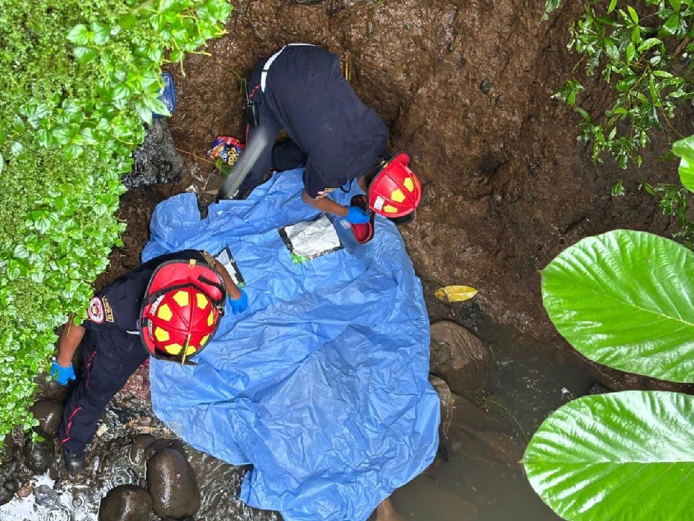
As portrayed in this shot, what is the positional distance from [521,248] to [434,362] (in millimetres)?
1011

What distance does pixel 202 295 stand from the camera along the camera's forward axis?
262 centimetres

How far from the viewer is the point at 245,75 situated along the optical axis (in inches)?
134

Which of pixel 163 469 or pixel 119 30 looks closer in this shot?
pixel 119 30

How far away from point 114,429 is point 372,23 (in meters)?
2.97

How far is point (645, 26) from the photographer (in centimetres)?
252

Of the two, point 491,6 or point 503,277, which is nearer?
point 491,6

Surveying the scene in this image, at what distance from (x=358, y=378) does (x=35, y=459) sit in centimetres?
198

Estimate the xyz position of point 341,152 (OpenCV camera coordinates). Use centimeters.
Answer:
(-3, -63, 309)

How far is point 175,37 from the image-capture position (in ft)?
5.17

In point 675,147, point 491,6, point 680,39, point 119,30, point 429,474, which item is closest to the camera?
point 675,147

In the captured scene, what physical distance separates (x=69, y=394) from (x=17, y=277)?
175 centimetres

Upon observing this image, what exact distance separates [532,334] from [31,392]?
118 inches

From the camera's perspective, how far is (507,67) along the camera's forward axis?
3094 mm

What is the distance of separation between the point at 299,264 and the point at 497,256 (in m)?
1.35

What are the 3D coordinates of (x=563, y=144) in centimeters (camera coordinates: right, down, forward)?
(124, -66, 305)

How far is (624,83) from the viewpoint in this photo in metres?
2.09

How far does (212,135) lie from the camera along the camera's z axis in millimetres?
3555

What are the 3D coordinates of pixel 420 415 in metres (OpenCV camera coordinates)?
(0.47, 0.99, 3.42)

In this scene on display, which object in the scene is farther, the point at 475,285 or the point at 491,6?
the point at 475,285

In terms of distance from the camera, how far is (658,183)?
2922 mm

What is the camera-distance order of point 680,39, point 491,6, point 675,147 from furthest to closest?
point 491,6
point 680,39
point 675,147

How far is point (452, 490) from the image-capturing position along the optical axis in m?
3.53
